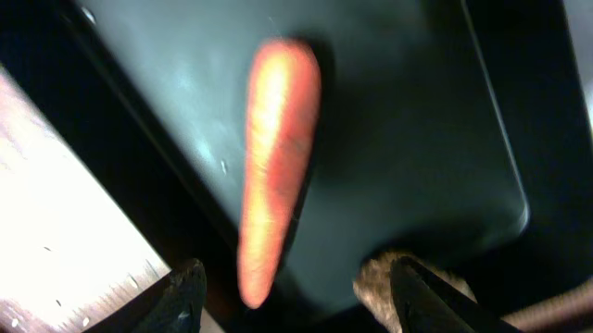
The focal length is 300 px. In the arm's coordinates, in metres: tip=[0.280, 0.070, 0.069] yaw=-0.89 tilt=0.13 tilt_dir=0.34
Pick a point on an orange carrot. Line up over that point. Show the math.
Orange carrot: pixel (276, 189)
Where the gripper would land: (292, 202)
Offset right in the image ≈ -0.007 m
Offset up in the image ≈ 0.007 m
Image right, in the arm's axes = (cos(yaw), sin(yaw)) = (cos(-0.89), sin(-0.89)) = (0.629, -0.777)
Image up, in the arm's axes = (-sin(yaw), cos(yaw)) = (0.777, 0.629)
Move = offset right * image right + offset up * image up = -0.007 * (0.629, -0.777) + 0.007 * (0.777, 0.629) = (0.001, 0.010) m
Goal = tip + move = (0.280, 0.070) + (0.001, 0.010) = (0.281, 0.080) m
Length of the move = sqrt(0.001^2 + 0.010^2) = 0.010 m
Lined up to begin with (within 0.02 m)? 0.010 < 0.02, so yes
